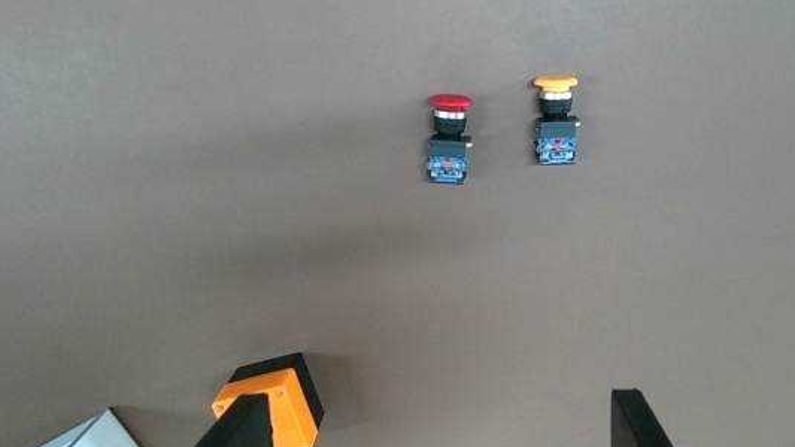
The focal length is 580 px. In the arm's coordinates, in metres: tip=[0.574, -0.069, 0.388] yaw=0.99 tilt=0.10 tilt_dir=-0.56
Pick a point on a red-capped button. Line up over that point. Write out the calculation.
Red-capped button: at (451, 103)
Where the gripper would land: (461, 169)
Offset right in the picture ≈ -0.008 m
Offset up in the picture ≈ 0.059 m
Picture right, in the arm's axes = (cos(yaw), sin(yaw)) = (cos(0.99), sin(0.99)) = (0.549, 0.836)
Picture up, in the arm's axes = (-sin(yaw), cos(yaw)) = (-0.836, 0.549)
Move = offset right * picture right + offset up * picture up = -0.008 * (0.549, 0.836) + 0.059 * (-0.836, 0.549) = (-0.054, 0.026) m
Target = tip + move = (0.574, -0.069) + (-0.054, 0.026) = (0.520, -0.043) m
Length of the move = sqrt((-0.054)^2 + 0.026^2) = 0.060 m
Already lined up (within 0.02 m)? 0.060 >= 0.02, so no
